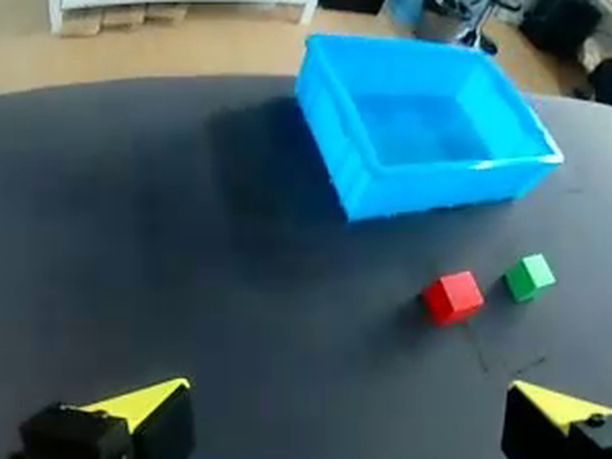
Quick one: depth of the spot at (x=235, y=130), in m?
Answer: 0.379 m
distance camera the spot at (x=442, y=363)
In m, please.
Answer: 0.302 m
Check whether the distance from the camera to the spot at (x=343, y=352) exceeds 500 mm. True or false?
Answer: false
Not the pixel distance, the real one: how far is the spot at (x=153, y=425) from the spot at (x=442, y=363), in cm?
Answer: 26.2 cm
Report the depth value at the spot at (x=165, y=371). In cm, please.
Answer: 25.4 cm
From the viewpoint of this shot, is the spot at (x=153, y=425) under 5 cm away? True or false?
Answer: false
